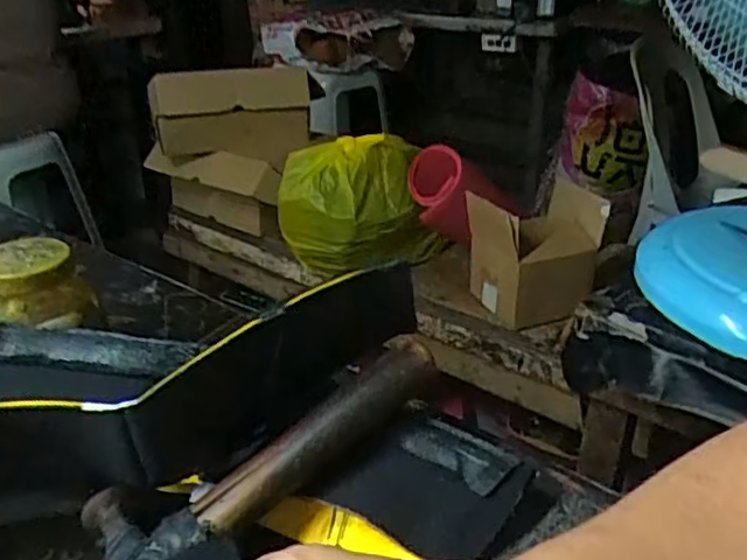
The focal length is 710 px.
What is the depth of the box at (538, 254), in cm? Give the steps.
Opposite edges: (557, 180), (556, 321)
Actual span ≈ 19.9 cm
Apparent span = sqrt((557 - 556)^2 + (321 - 180)^2) = 141 px
Distance from the camera = focal length * actual span / apparent span = 710 * 19.9 / 141 = 100.2 cm
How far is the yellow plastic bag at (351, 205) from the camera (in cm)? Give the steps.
Opposite edges: (285, 240), (445, 240)
Actual span ≈ 25.6 cm
Apparent span = 445 - 285 = 160 px
Distance from the camera = focal length * actual span / apparent span = 710 * 25.6 / 160 = 113.6 cm
